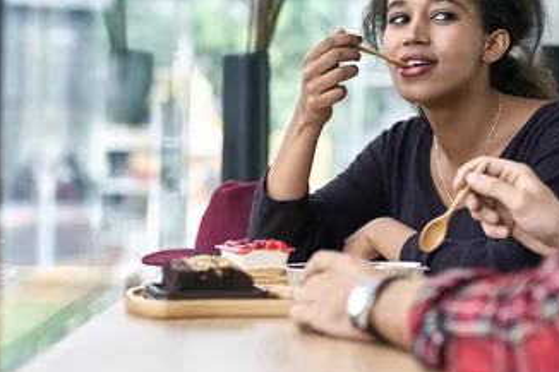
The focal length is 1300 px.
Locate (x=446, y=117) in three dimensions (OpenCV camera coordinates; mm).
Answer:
(330, -135, 2564)

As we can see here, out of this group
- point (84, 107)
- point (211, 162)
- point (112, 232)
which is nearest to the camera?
point (84, 107)

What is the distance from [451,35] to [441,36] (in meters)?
0.02

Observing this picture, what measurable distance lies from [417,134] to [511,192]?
3.14ft

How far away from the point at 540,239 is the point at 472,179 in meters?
0.13

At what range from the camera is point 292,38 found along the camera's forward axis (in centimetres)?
657

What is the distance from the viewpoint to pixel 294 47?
6536 millimetres

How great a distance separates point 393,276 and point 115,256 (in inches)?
65.3

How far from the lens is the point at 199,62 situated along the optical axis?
589 centimetres

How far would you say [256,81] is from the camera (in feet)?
11.9

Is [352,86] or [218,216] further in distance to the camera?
[352,86]

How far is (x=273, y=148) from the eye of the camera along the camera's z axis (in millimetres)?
6184

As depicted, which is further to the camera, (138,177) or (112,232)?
(138,177)

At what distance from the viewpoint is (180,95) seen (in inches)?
200

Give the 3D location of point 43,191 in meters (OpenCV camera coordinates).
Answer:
(-0.36, 0.01, 2.03)

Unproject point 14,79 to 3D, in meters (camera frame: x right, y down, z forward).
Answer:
(-0.34, -0.14, 1.69)

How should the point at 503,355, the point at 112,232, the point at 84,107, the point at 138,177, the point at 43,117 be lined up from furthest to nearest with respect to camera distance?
the point at 138,177, the point at 112,232, the point at 84,107, the point at 43,117, the point at 503,355

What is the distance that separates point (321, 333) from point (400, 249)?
804mm

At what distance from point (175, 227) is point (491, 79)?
2.45 meters

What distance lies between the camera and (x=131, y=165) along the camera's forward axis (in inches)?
140

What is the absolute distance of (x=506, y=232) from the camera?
1.82 metres

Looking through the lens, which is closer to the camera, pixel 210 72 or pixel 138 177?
pixel 138 177

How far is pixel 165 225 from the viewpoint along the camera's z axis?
185 inches
